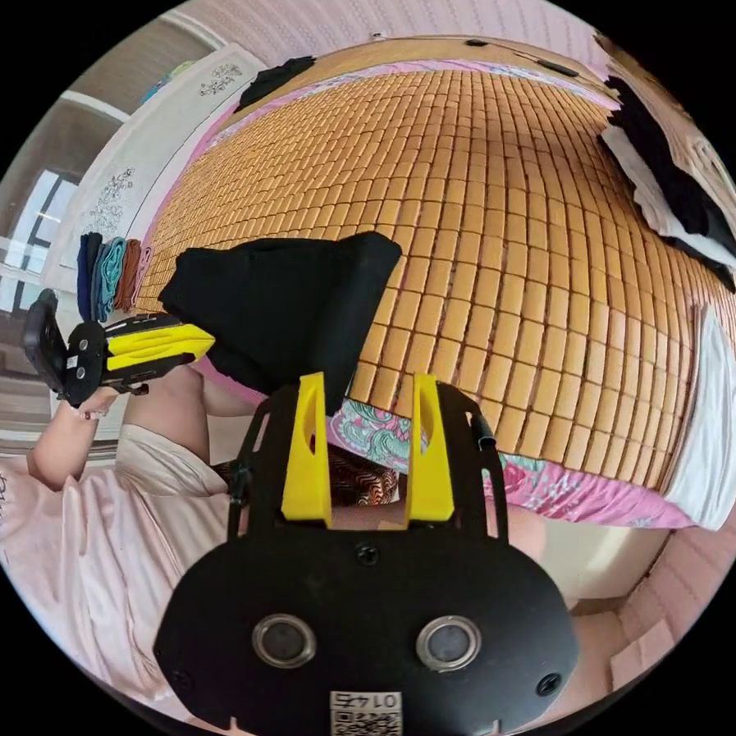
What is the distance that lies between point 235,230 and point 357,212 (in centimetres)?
29.1

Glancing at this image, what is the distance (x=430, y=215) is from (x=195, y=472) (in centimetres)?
55.4

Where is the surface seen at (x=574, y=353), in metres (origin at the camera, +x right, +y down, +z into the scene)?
(0.208, -0.017, 0.175)

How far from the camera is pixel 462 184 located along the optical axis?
23.1 centimetres

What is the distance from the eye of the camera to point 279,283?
11.89 inches

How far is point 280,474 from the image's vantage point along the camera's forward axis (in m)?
0.068

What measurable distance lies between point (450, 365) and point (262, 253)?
32.8 cm

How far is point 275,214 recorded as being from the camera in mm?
352

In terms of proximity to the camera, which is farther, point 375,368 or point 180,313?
point 180,313

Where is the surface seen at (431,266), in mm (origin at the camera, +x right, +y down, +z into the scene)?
(70, -114, 237)

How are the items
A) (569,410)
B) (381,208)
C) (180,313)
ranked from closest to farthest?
(569,410) < (381,208) < (180,313)

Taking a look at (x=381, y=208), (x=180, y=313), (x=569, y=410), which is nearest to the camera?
(x=569, y=410)

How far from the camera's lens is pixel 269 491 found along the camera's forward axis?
0.205 feet

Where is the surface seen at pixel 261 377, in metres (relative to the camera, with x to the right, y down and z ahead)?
(-0.153, 0.012, 0.309)

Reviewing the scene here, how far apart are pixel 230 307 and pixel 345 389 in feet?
0.818

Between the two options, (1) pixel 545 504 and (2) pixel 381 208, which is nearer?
(1) pixel 545 504

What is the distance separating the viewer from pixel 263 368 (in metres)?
0.302

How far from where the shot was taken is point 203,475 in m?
0.336

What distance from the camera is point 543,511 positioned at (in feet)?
0.604

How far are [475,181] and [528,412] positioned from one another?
29.3 cm

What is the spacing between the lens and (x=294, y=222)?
32.6 cm

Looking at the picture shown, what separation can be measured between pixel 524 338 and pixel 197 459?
54.5 centimetres
